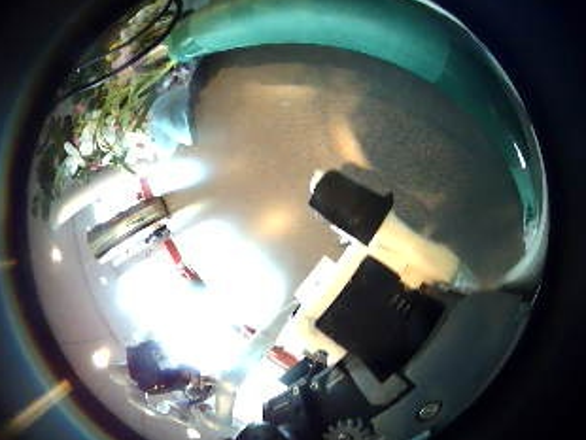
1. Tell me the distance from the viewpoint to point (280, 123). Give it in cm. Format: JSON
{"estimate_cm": 7.2}
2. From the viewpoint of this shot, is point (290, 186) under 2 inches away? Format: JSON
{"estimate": false}
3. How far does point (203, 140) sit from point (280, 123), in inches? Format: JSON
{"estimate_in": 3.8}
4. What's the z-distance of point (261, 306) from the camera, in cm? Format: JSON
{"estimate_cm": 22.8}
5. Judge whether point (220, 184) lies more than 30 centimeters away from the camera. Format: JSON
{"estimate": false}
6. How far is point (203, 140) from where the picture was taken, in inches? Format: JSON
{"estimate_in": 4.5}
